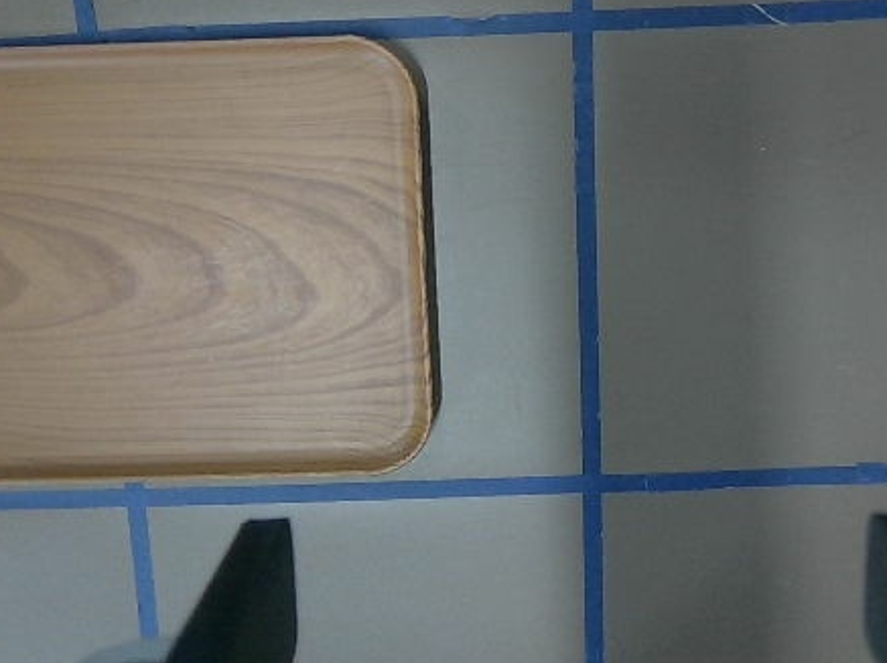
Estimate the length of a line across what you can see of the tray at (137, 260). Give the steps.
Actual size ≈ 22.5 cm
Edges: (130, 44), (141, 474)
Apparent size = √((141 - 130)² + (474 - 44)²) = 430 px
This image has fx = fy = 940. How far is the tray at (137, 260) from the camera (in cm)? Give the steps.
Distance = focal length · actual size / apparent size = 940 · 22.5 / 430 = 49.2 cm
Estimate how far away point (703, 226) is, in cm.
47.6
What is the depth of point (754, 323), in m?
0.484
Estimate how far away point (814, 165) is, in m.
0.470
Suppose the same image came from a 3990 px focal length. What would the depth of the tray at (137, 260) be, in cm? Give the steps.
Distance = focal length · actual size / apparent size = 3990 · 22.5 / 430 = 208.8 cm
